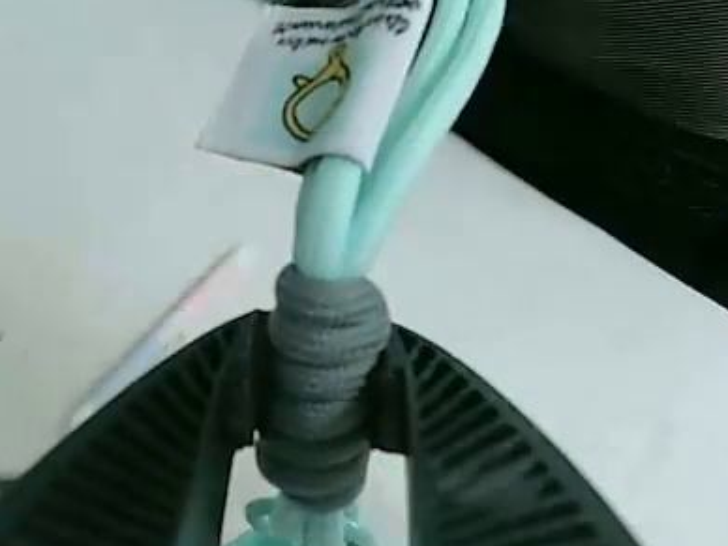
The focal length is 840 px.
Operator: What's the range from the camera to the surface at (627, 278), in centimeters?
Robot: Maybe 54.8 cm.
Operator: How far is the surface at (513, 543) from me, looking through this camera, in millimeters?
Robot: 89 mm from the camera.
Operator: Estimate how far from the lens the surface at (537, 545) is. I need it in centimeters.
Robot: 8.9 cm from the camera.
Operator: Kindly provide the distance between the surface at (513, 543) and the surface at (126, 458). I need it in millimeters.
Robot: Around 45 mm.
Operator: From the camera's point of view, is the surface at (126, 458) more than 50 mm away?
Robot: yes
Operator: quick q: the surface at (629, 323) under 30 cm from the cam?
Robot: no
